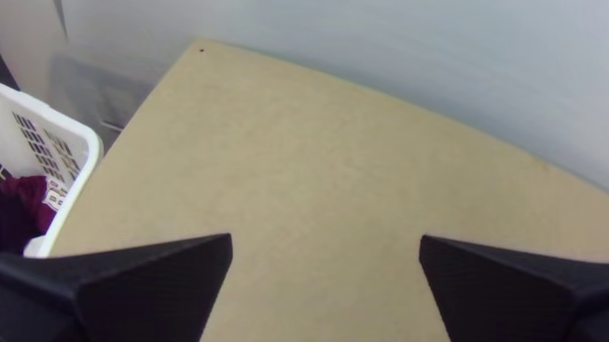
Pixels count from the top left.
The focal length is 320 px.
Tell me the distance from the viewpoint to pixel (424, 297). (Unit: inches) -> 12.1
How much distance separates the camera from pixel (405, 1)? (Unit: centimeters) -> 34.7
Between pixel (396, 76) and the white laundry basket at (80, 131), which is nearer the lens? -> white laundry basket at (80, 131)
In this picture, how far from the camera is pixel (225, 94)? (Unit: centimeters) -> 41.5
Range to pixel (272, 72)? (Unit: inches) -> 17.5
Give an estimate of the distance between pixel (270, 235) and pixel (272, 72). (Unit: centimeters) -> 24.0
